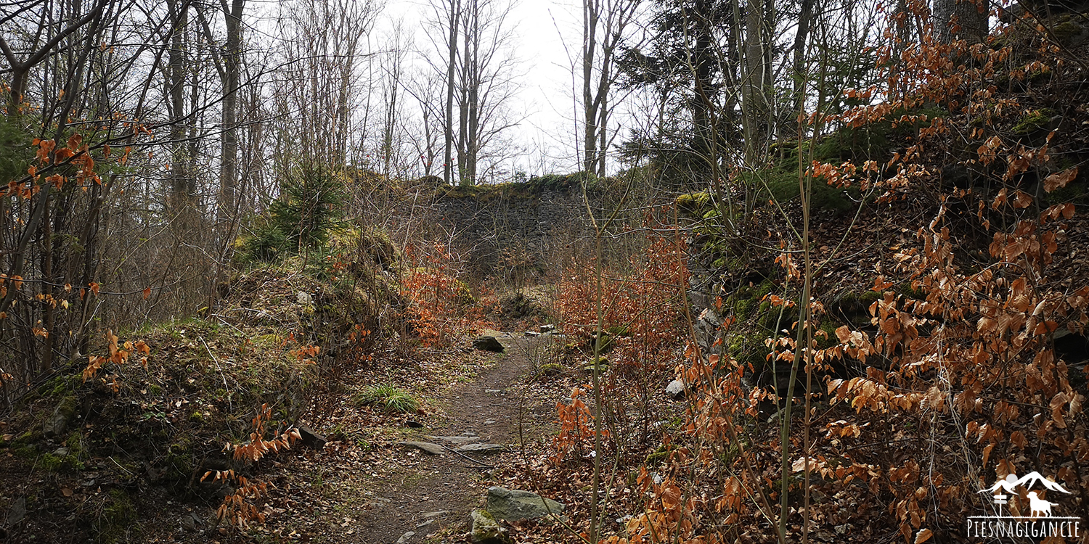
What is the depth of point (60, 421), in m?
3.62
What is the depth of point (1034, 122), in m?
4.17
